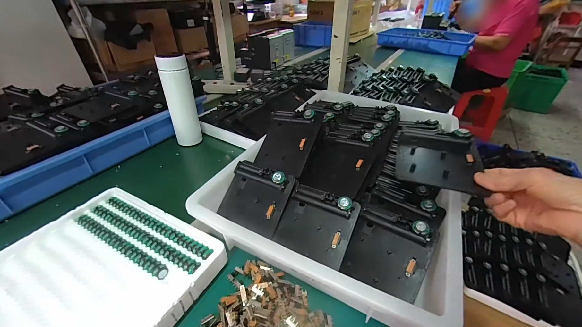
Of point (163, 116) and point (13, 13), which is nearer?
point (163, 116)

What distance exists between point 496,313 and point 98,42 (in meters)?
2.398

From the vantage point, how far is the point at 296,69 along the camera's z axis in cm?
103.2

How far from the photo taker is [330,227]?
37.0cm

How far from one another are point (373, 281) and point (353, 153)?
208mm

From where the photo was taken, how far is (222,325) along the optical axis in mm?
287

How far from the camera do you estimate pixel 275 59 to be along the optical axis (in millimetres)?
1228

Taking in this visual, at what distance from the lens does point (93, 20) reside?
5.280 ft

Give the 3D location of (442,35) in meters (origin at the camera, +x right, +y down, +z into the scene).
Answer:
(1.119, -0.942, 1.801)

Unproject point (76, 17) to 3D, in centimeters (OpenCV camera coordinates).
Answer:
(-139.3, -94.7, 158.8)

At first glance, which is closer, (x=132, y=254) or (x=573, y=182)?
(x=573, y=182)

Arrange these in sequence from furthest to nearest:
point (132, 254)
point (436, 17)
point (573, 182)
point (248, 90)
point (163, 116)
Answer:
point (436, 17) → point (248, 90) → point (163, 116) → point (132, 254) → point (573, 182)

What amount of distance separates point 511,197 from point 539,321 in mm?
596

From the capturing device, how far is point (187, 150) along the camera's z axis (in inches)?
27.25

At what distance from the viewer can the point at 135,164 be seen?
0.609m

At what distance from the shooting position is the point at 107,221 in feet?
1.338

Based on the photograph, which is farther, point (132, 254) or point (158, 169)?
point (158, 169)

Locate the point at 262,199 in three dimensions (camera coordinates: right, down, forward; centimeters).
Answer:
(-4.7, 6.0, 40.4)

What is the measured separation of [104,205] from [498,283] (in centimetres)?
97.7

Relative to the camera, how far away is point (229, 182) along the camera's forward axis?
430mm

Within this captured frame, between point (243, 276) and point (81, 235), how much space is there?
0.274 meters

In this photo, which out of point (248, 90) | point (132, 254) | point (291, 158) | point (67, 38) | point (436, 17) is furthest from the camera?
point (436, 17)

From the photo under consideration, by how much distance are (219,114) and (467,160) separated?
56.9 centimetres
